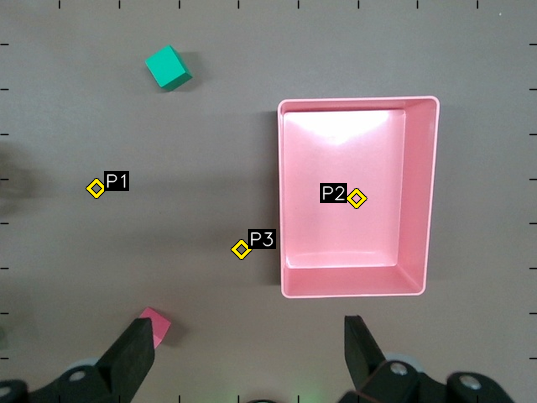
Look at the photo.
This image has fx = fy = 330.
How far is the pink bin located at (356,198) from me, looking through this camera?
The pink bin located at (356,198) appears at a camera distance of 61.1 cm.
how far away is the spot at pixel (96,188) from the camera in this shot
The depth at the spot at pixel (96,188) is 61.5 cm.
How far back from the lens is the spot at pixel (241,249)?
The depth of the spot at pixel (241,249) is 63.7 cm.
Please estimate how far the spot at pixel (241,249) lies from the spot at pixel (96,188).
The vector from the spot at pixel (241,249) to the spot at pixel (96,188) has a length of 29.9 cm.
